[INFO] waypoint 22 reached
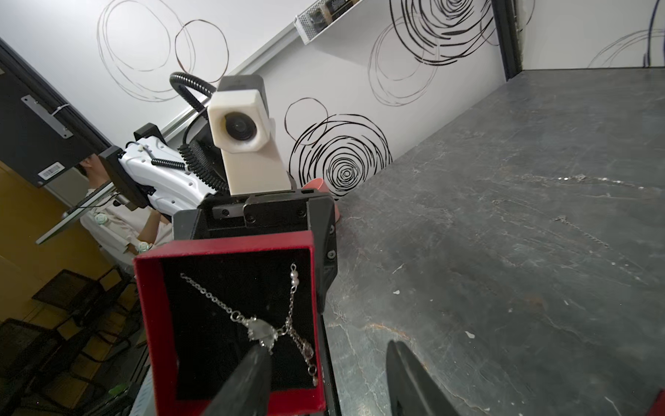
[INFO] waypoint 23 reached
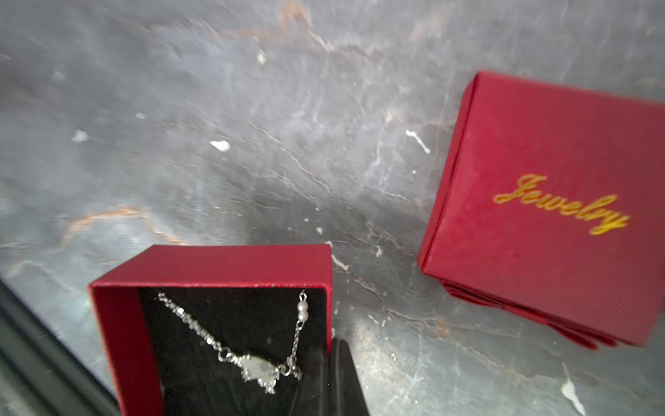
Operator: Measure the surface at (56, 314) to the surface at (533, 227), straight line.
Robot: 32 centimeters
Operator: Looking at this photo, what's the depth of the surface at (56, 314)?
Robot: 19 centimeters
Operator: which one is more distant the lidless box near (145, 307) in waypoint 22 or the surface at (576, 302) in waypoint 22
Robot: the surface at (576, 302) in waypoint 22
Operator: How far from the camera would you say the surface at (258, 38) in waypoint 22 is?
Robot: 59 centimeters
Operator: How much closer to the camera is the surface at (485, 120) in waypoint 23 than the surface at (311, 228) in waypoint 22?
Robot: 6 centimeters
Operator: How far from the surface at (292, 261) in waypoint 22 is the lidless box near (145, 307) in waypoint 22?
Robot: 7 centimeters
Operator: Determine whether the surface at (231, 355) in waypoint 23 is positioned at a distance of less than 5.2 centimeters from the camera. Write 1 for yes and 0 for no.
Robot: 0
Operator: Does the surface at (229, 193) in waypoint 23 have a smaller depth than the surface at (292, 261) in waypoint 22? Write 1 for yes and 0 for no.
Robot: 0
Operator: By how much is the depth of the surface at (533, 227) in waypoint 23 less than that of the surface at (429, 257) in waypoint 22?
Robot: 31 centimeters
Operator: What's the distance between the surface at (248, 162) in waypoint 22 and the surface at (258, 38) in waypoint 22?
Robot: 54 centimeters
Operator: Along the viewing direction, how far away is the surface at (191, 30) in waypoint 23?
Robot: 16 centimeters
